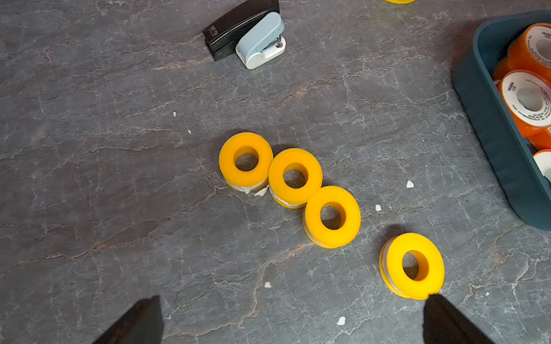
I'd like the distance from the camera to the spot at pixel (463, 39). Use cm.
about 40.0 centimeters
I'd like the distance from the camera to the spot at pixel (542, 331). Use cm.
about 30.4 centimeters
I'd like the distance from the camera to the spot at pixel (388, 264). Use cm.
about 29.5 centimeters
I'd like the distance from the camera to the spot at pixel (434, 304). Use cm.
about 9.0 centimeters
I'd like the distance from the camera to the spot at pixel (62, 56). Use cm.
about 37.3 centimeters
